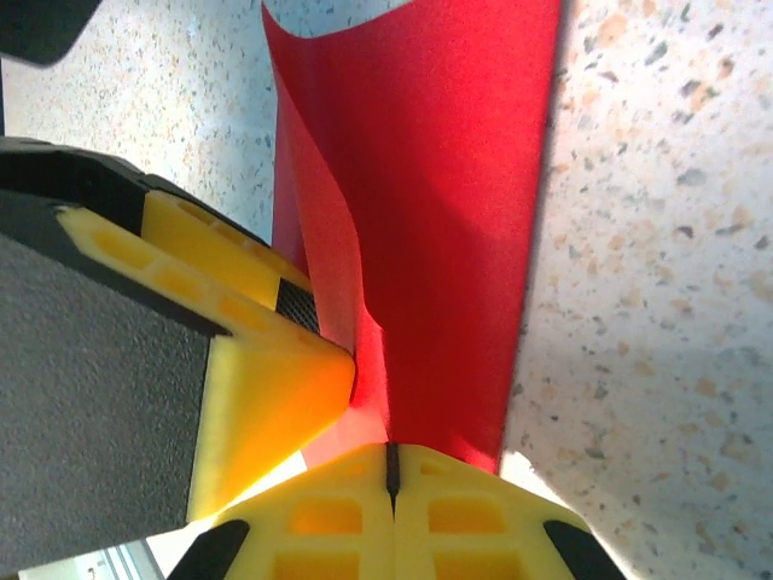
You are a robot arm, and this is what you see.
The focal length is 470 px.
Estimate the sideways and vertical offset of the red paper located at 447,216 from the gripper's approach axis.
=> Move the gripper 1.1 centimetres right and 4.2 centimetres up.
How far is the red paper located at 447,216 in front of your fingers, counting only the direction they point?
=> Close to 3.1 centimetres.
